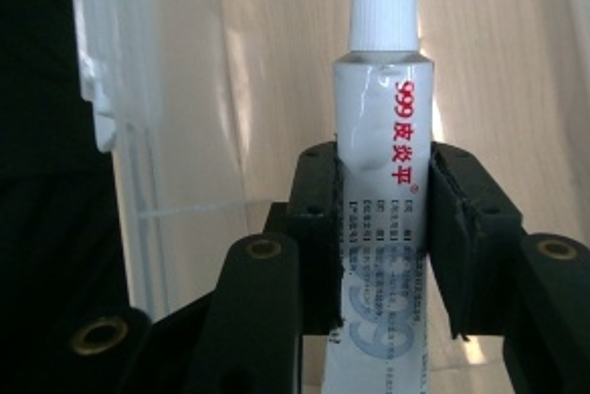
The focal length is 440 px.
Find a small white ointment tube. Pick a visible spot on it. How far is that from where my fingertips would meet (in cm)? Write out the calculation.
Where the fingertips would meet: at (379, 176), depth: about 11.2 cm
Small white ointment tube: at (382, 182), depth: about 9.0 cm
Ahead = object depth - fingertip depth = 9.0 - 11.2 = -2.2 cm
Right of the fingertips: about -0.1 cm
Down from the fingertips: about 0.0 cm
Straight-line distance = sqrt(ahead^2 + right^2 + down^2) = sqrt((-2.2)^2 + (-0.1)^2 + 0.0^2) = 2.2 cm
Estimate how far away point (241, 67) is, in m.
0.219
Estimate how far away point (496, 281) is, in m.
0.075
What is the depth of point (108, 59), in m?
0.120
